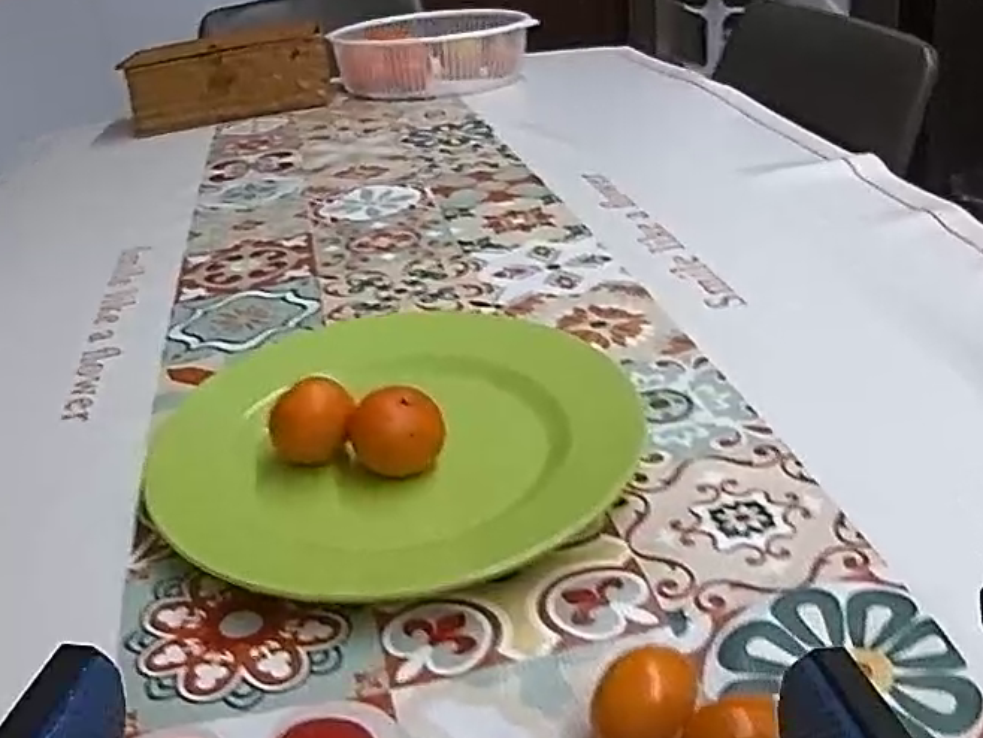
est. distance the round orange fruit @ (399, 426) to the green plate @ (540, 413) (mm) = 77
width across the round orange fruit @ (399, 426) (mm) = 40
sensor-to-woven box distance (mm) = 1056
